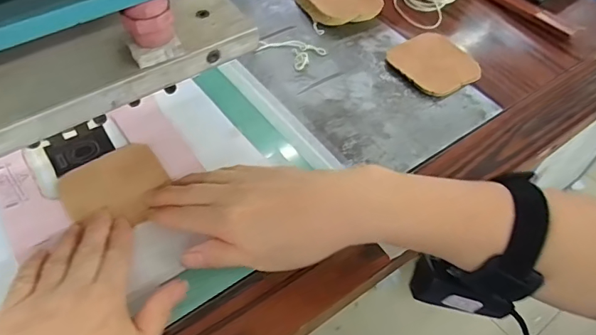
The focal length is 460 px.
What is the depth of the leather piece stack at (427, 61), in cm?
48.5
